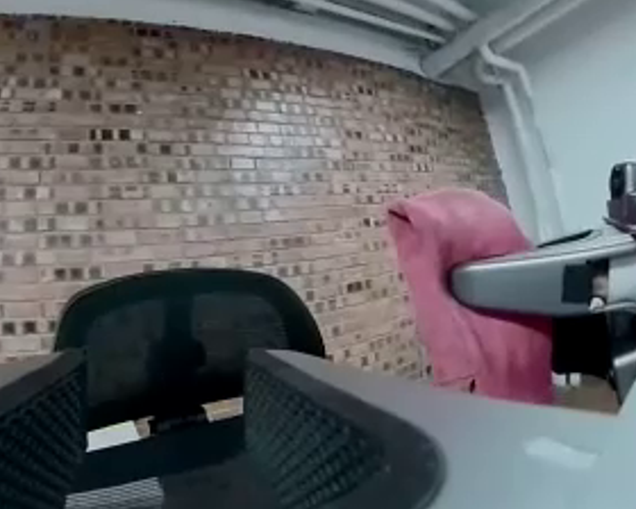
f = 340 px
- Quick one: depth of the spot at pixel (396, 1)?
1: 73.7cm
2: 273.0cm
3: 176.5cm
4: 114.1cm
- 3: 176.5cm
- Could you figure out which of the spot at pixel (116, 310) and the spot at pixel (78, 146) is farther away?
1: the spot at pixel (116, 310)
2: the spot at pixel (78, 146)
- 2: the spot at pixel (78, 146)
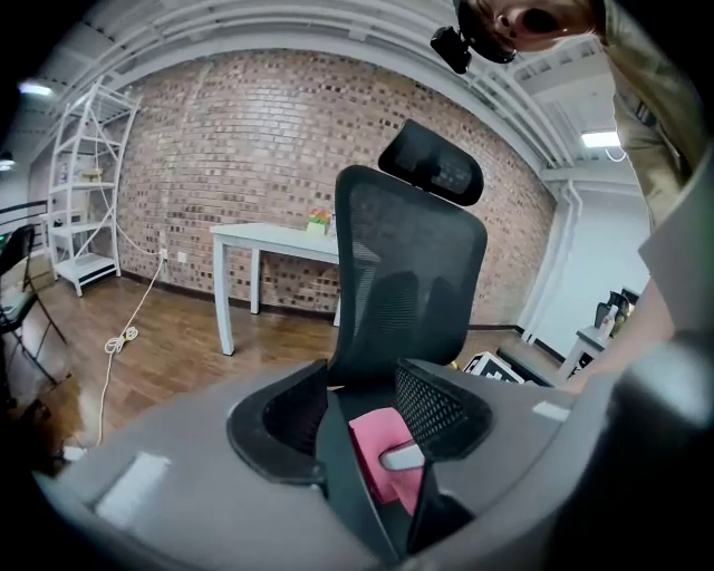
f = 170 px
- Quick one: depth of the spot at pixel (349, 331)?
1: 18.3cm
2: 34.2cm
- 2: 34.2cm
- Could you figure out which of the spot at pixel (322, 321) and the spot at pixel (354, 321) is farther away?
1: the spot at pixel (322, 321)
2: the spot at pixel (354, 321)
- 1: the spot at pixel (322, 321)
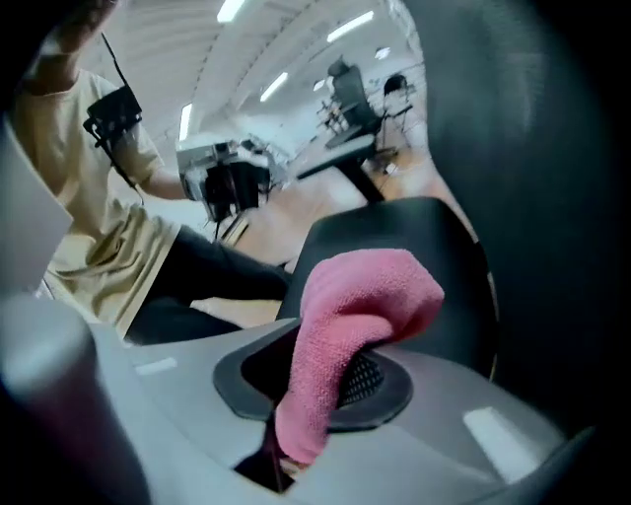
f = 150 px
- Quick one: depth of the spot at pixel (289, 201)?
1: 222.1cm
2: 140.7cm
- 1: 222.1cm
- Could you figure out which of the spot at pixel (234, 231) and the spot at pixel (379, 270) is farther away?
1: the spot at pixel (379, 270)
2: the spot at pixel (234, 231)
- 2: the spot at pixel (234, 231)
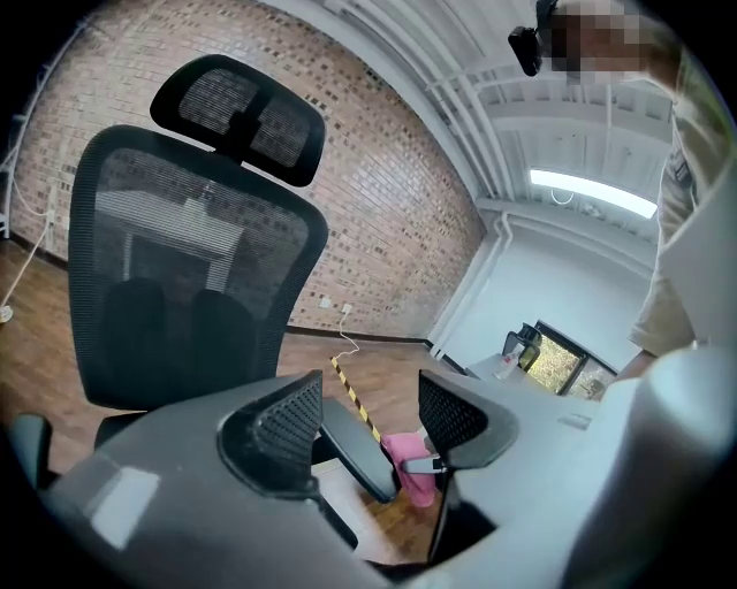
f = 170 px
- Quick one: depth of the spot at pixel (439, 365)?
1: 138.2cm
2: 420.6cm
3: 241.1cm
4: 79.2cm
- 3: 241.1cm
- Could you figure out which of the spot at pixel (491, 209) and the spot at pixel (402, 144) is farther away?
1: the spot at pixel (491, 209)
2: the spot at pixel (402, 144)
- 1: the spot at pixel (491, 209)
